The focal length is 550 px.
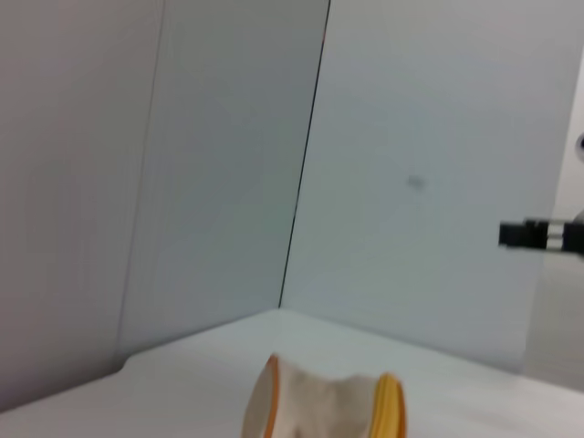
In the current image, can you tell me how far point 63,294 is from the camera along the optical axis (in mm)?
556

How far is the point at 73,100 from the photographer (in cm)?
52.1

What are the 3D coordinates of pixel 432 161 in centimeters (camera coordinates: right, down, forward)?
(23.9, -9.9, 91.2)

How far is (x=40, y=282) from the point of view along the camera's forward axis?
528mm

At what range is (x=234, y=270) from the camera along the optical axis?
0.857m

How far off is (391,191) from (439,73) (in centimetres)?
20.4

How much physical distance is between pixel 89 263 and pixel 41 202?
0.094 m

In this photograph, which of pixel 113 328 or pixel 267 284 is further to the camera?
pixel 267 284

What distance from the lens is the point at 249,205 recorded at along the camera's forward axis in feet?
2.825

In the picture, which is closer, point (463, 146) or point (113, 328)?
point (113, 328)

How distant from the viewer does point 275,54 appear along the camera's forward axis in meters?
0.846

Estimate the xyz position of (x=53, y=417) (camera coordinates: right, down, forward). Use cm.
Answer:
(-20.4, 17.2, 49.3)

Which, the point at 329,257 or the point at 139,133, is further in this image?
the point at 329,257

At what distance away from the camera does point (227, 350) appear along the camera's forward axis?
74.3 centimetres

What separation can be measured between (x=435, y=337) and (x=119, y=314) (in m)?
0.519

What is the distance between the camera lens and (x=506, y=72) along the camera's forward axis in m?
0.862

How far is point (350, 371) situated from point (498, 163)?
400 millimetres

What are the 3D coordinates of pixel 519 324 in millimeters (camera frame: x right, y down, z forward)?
(358, 158, 860)

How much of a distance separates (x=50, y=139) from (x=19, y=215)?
0.074 meters

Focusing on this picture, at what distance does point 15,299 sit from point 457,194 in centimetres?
65.8

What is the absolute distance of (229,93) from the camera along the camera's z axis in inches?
29.70
